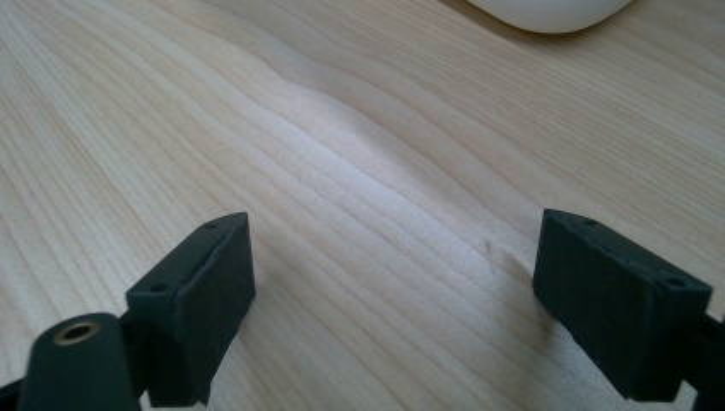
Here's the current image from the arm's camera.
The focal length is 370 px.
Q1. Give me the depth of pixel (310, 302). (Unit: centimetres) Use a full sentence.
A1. The depth of pixel (310, 302) is 10.8 centimetres.

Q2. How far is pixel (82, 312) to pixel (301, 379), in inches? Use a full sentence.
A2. Measured point to point, pixel (82, 312) and pixel (301, 379) are 2.6 inches apart.

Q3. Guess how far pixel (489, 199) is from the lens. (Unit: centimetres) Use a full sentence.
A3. Pixel (489, 199) is at a depth of 12.5 centimetres.

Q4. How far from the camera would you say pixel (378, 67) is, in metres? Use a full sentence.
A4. The camera is separated from pixel (378, 67) by 0.156 metres.

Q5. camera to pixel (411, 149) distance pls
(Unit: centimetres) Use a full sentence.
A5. The depth of pixel (411, 149) is 13.5 centimetres.

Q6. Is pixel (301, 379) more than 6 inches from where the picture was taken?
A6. No.

